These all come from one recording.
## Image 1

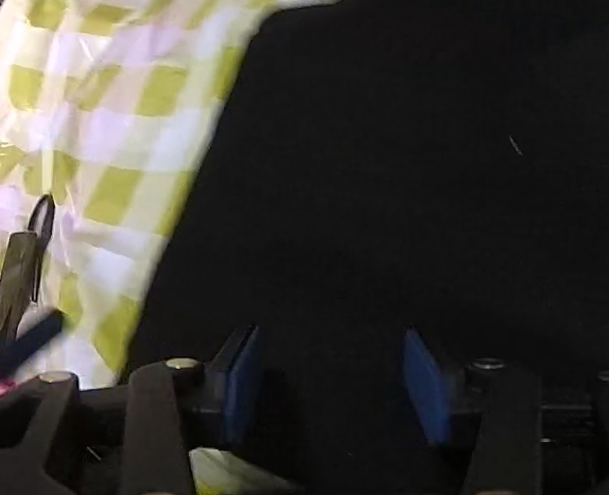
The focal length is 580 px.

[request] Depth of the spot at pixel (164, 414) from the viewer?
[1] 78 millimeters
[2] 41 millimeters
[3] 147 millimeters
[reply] 1
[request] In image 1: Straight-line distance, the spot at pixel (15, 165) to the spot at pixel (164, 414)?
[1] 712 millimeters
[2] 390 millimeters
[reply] 1
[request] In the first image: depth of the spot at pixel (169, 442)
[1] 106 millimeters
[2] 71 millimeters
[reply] 2
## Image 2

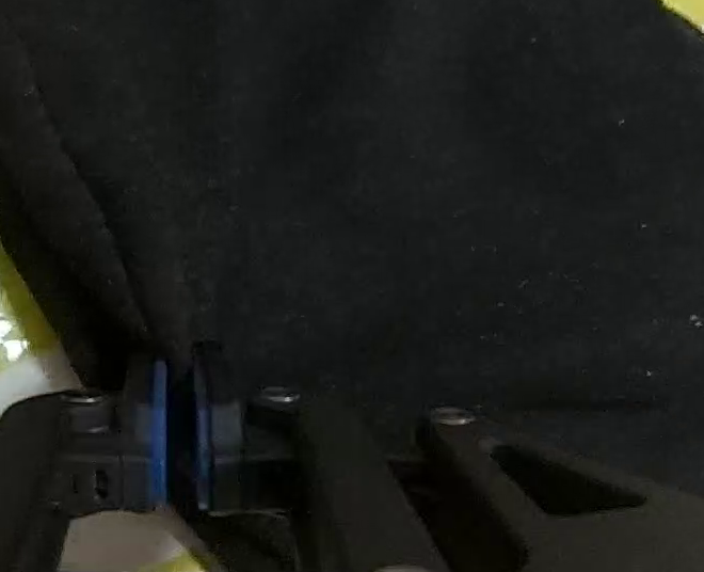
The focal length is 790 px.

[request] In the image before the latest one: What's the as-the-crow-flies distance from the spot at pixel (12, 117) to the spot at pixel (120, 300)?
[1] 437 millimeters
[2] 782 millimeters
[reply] 1
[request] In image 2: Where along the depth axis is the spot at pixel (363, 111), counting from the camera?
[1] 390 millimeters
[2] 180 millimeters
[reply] 2
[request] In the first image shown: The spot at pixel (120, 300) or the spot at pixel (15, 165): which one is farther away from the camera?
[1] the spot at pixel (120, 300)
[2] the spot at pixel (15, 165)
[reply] 2
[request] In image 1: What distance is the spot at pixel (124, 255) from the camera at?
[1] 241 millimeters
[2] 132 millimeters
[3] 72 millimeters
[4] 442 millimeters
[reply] 4
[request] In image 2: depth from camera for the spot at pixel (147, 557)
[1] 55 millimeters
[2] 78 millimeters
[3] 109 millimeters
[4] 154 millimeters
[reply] 4
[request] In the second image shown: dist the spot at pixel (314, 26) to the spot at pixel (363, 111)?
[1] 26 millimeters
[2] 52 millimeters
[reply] 1
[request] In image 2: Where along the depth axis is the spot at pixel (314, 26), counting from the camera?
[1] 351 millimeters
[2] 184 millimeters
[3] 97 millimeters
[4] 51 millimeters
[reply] 2
